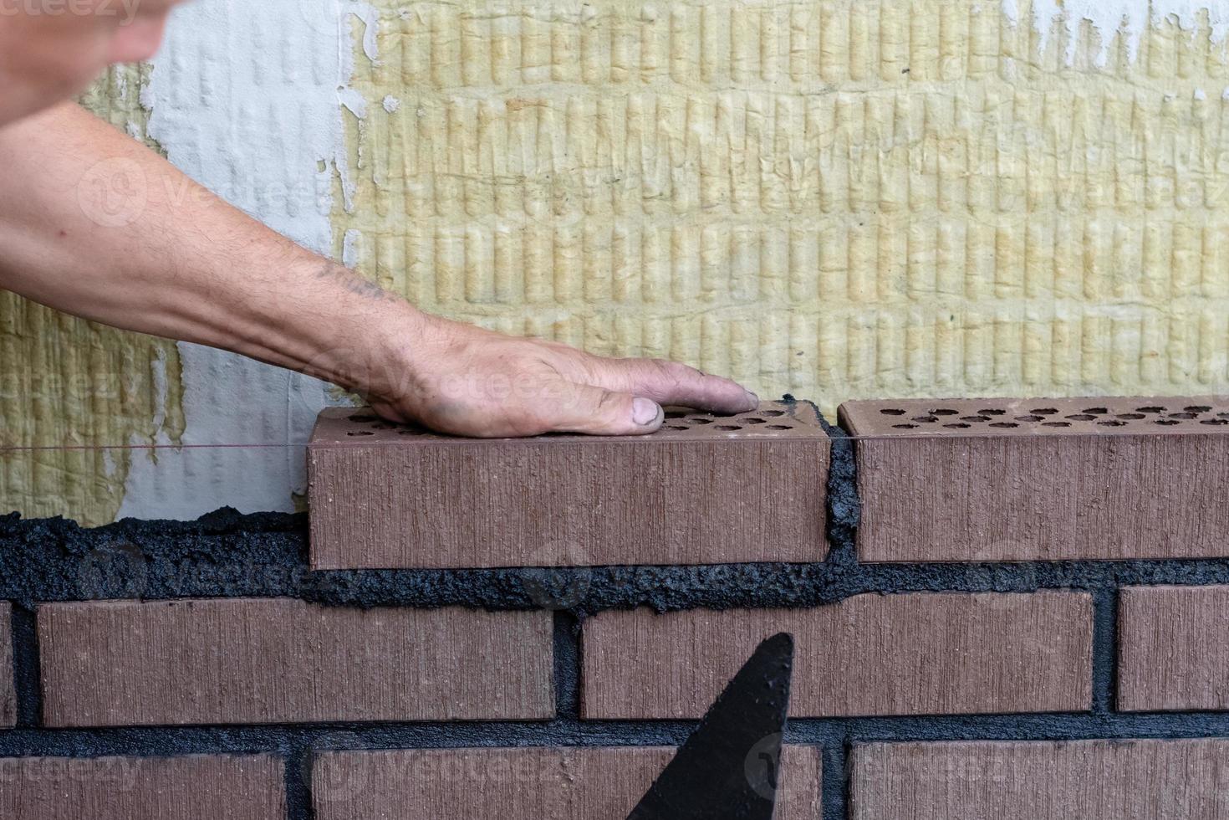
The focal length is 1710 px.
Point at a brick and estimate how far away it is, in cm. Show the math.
Pixel: (569, 495)
Edges: (311, 499), (823, 489)
Size in the image = √((823 − 311)² + (499 − 489)²) = 512 px
Real size ≈ 25.0 cm
Distance = focal length × real size / size in the image = 1710 × 25.0 / 512 = 83.5 cm
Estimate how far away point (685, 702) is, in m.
0.854
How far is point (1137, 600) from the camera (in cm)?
85.0
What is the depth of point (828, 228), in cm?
94.7
